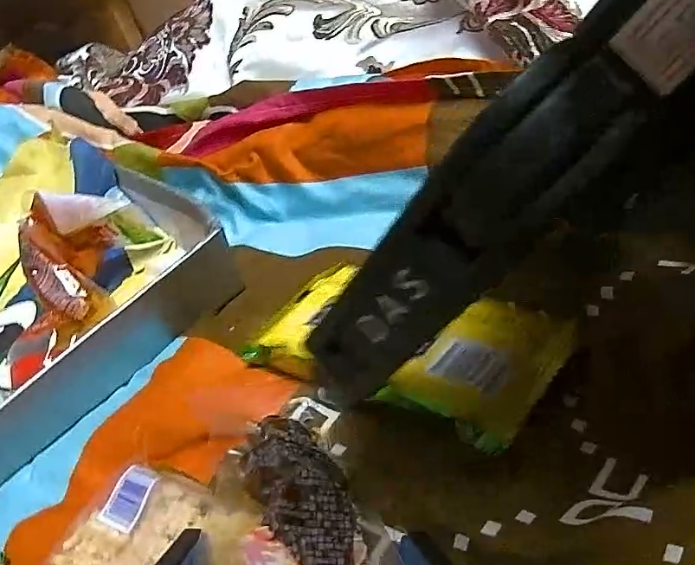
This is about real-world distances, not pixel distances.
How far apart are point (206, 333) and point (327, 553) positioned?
150 millimetres

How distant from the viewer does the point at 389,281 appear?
121 mm

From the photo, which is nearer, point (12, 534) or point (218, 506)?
point (218, 506)

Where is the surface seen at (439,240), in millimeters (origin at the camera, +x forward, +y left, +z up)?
(112, -16, 8)

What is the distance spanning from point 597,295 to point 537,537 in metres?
0.08

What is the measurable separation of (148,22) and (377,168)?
54.8cm

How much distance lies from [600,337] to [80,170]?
1.136 ft

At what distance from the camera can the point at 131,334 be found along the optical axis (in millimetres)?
260

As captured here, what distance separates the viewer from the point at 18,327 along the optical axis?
322 millimetres

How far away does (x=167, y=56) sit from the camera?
19.96 inches

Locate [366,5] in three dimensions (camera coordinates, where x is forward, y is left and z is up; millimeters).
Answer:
(391, -14, 181)

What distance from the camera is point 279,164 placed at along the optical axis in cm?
32.7

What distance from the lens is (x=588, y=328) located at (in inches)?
7.43

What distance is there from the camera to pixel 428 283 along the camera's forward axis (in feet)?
0.39

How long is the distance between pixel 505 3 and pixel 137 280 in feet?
0.75

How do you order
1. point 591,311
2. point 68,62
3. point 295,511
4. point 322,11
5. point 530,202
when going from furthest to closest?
1. point 68,62
2. point 322,11
3. point 591,311
4. point 295,511
5. point 530,202

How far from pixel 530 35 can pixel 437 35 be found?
0.255ft

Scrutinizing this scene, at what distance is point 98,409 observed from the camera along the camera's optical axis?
0.26 metres

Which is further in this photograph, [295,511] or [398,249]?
[295,511]

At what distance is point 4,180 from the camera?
41.8 centimetres

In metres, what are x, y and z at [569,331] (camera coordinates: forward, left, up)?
(0.184, -0.066, -0.013)

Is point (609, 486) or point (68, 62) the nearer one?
point (609, 486)

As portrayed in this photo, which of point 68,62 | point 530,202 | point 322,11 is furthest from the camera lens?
point 68,62
